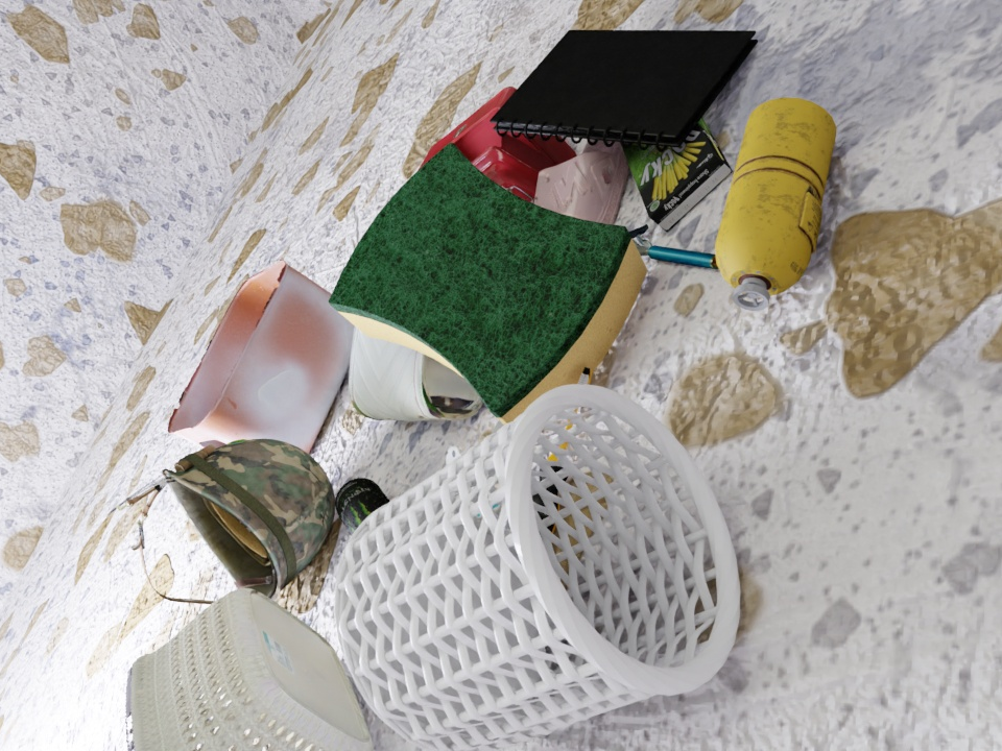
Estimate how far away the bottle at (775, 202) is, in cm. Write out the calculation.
Edge pixels: (802, 99), (749, 309)
Actual span across the view ≈ 16.2 cm
Span in the image = √((802 - 749)² + (309 - 99)²) = 217 px
Focal length ≈ 960 px
Depth = focal length · actual span / span in the image = 960 · 16.2 / 217 = 71.7 cm
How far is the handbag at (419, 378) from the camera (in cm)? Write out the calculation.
Edge pixels: (349, 358), (482, 405)
Actual span across the view ≈ 15.5 cm
Span in the image = √((482 - 349)² + (405 - 358)²) = 141 px
Depth = focal length · actual span / span in the image = 960 · 15.5 / 141 = 105.5 cm
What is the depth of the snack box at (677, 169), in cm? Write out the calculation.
Edge pixels: (638, 192), (724, 156)
Actual span across the view ≈ 8.9 cm
Span in the image = √((724 - 638)² + (192 - 156)²) = 93 px
Depth = focal length · actual span / span in the image = 960 · 8.9 / 93 = 91.9 cm
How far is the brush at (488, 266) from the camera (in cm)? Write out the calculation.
Edge pixels: (381, 209), (608, 352)
Actual span across the view ≈ 24.8 cm
Span in the image = √((608 - 381)² + (352 - 209)²) = 268 px
Depth = focal length · actual span / span in the image = 960 · 24.8 / 268 = 88.8 cm
